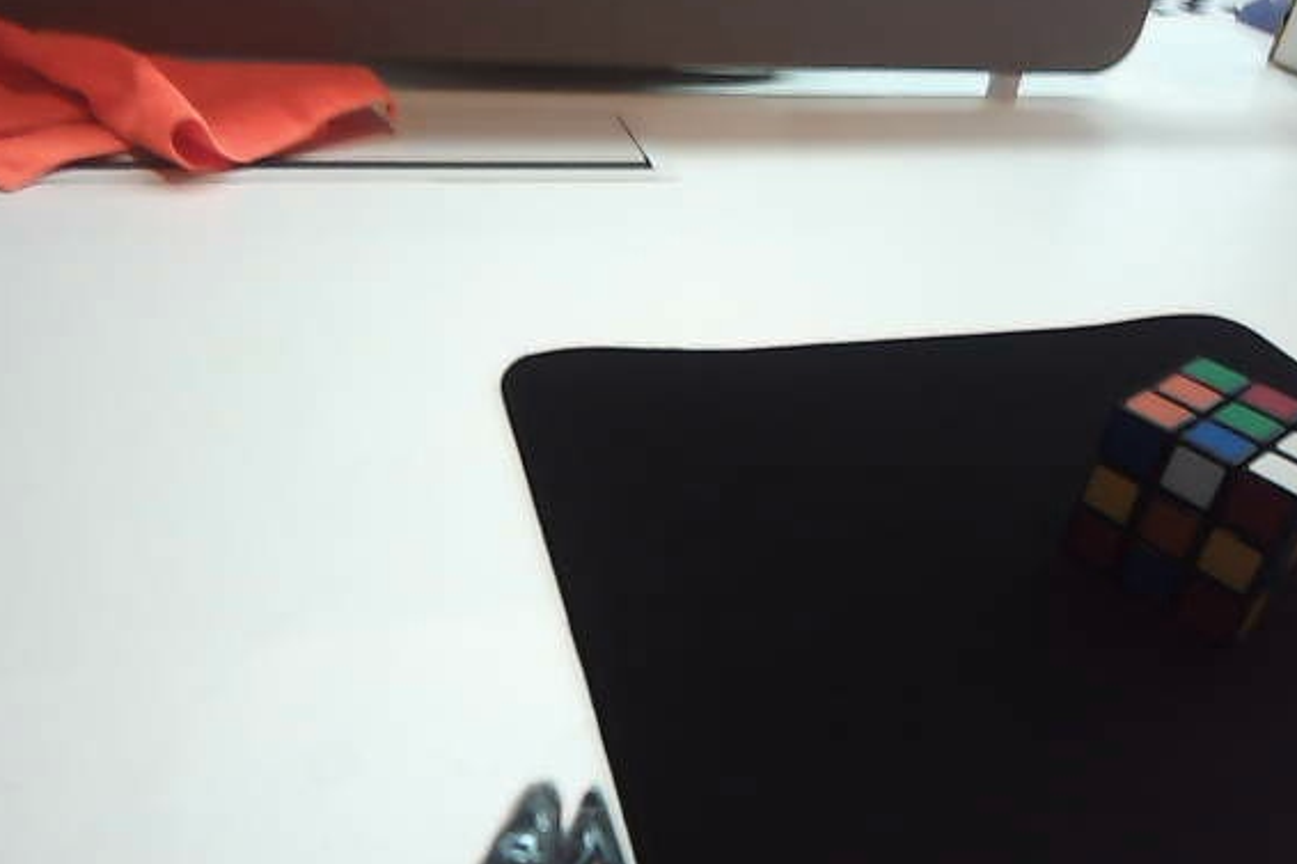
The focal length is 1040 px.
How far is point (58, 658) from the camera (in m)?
0.28
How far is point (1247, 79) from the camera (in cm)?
94.8
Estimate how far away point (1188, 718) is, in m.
0.30
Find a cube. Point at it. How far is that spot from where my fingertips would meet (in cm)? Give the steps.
Where the fingertips would meet: pixel (564, 830), depth ≈ 9.5 cm
Cube: pixel (1220, 473), depth ≈ 30.3 cm
Ahead = object depth - fingertip depth = 30.3 - 9.5 = 20.8 cm
Right of the fingertips ≈ 17.0 cm
Down from the fingertips ≈ -2.0 cm
Distance = sqrt(ahead^2 + right^2 + down^2) = sqrt(20.8^2 + 17.0^2 + (-2.0)^2) = 26.9 cm
